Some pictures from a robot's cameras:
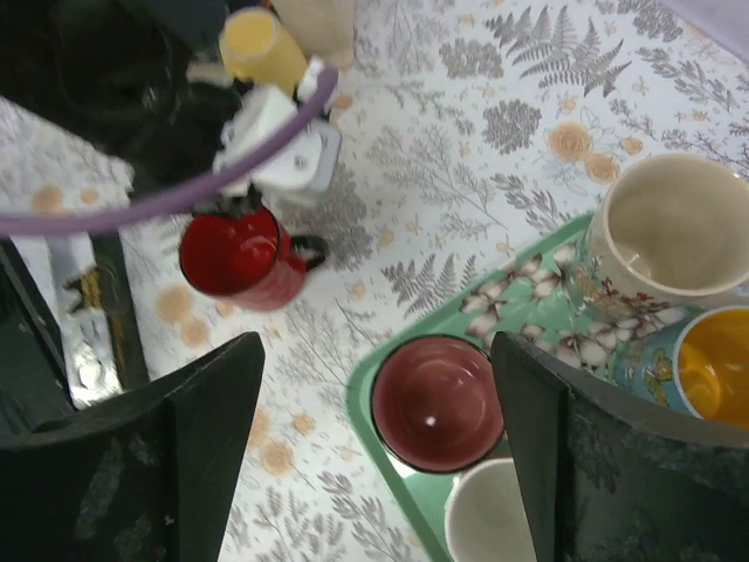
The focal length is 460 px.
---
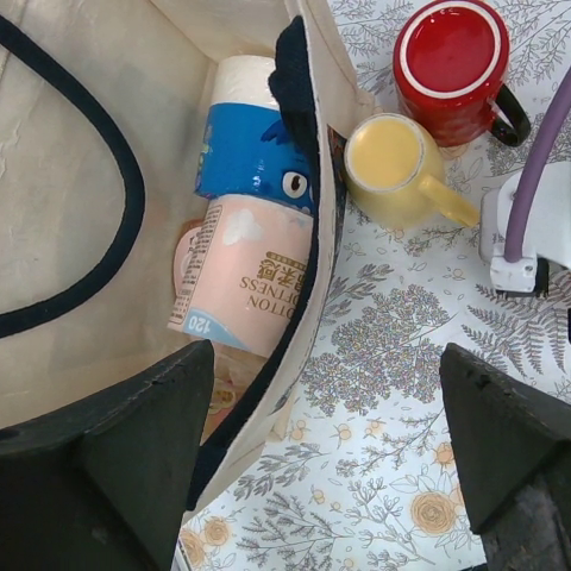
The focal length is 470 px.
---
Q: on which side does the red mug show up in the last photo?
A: Right
